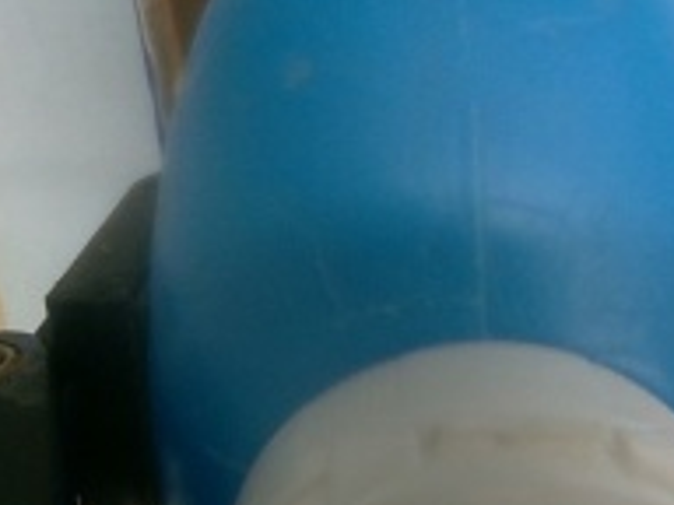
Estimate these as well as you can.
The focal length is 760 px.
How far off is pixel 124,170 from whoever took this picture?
32.6 centimeters
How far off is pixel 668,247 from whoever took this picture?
7.0 centimeters
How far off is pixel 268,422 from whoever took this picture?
7.1 centimeters
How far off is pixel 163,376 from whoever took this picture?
7.8 centimeters
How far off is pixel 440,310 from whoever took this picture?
6.7 centimeters
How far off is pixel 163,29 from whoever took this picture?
14.2 centimeters
